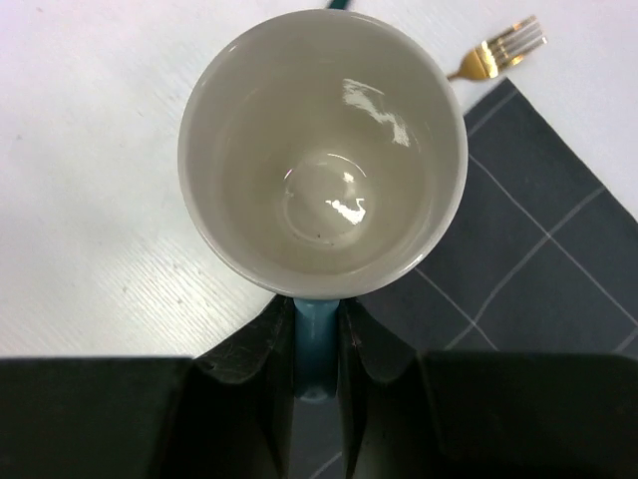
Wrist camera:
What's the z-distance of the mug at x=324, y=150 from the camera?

15.8 cm

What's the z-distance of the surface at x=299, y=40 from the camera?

11.3 cm

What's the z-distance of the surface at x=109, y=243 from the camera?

27.5 cm

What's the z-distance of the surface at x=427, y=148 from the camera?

12.4 cm

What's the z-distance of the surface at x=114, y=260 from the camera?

27.5 cm

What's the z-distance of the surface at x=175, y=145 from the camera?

27.8 cm

